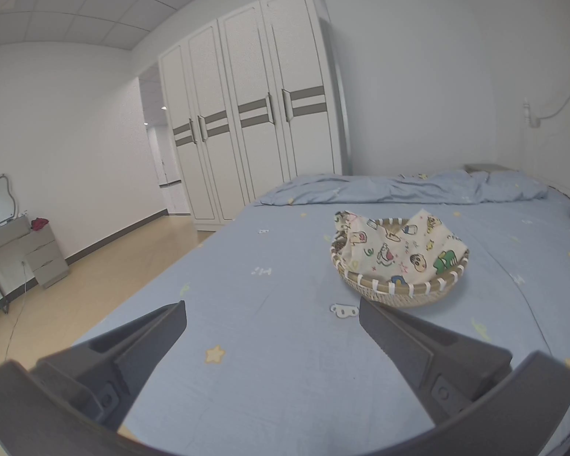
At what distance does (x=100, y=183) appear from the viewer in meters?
1.836

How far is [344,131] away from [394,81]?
0.665 m

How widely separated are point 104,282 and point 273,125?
197.6 centimetres

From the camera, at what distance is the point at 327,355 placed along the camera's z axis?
0.839 ft

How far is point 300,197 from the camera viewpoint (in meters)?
0.946

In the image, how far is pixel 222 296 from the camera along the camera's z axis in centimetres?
40.1

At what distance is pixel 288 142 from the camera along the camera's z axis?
1.321 m

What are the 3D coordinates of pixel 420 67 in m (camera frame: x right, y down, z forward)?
(1.229, -1.362, 1.117)

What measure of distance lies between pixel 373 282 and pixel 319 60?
4.611ft

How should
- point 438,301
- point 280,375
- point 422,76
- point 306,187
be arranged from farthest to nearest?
point 422,76, point 306,187, point 438,301, point 280,375

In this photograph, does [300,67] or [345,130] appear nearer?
[300,67]

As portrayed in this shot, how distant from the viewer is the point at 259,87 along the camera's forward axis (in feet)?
3.897

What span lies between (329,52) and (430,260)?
1.543 m

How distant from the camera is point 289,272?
0.462 meters

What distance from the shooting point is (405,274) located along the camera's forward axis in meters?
0.327

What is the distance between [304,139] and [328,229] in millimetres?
895

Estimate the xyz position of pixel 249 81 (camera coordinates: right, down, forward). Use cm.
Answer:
(-25.8, -110.5, 118.2)

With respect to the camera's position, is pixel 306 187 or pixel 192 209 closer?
pixel 306 187

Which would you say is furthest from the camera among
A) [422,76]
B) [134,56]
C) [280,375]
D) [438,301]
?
[134,56]

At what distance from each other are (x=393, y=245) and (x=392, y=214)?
0.384 m

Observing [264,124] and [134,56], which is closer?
[264,124]

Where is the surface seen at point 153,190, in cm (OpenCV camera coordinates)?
(-215.4, -58.7, 266.7)

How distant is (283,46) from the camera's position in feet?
3.269
